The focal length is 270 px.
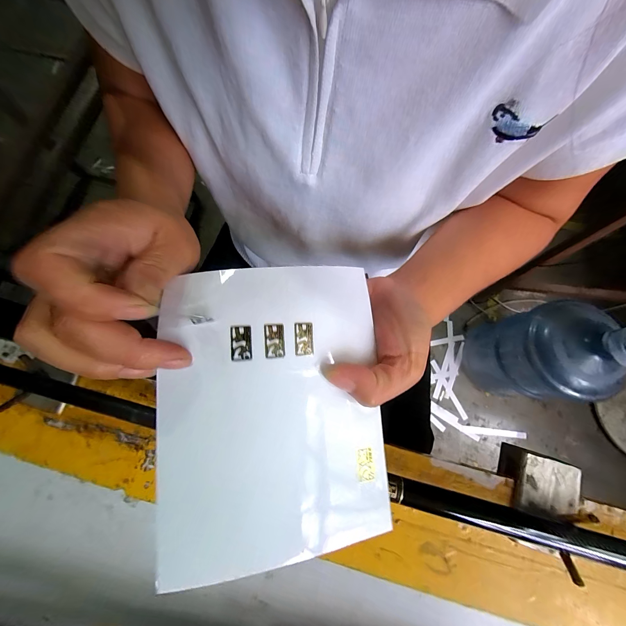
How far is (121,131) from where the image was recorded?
0.248 metres

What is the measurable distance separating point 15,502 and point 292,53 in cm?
45.7

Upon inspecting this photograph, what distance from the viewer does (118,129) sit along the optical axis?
0.818 ft

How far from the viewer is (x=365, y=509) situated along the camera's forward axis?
158 millimetres

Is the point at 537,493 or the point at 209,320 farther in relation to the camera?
the point at 537,493

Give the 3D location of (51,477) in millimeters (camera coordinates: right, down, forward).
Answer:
(-266, 167, 272)

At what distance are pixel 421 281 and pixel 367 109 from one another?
123mm

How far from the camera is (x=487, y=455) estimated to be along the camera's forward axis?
917mm

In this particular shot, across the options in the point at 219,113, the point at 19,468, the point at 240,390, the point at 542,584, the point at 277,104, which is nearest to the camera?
the point at 240,390

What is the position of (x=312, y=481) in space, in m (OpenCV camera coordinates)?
(0.000, 0.098, 0.155)

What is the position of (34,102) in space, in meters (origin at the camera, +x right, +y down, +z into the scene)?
(-1.007, -0.762, 0.966)

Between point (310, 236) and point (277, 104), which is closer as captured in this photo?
point (277, 104)

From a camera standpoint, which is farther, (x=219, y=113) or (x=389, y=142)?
(x=219, y=113)

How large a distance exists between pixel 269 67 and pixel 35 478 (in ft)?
1.385

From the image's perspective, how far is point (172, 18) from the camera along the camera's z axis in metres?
0.169

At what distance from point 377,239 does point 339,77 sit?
14.3 centimetres

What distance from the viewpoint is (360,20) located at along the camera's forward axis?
135 millimetres

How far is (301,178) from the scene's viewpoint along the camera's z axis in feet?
0.725

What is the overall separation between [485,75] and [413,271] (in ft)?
0.397

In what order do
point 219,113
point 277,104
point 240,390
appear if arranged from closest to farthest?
point 240,390
point 277,104
point 219,113

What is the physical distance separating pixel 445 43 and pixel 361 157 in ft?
0.235

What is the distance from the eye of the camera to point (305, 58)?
0.514ft

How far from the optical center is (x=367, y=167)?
0.658ft
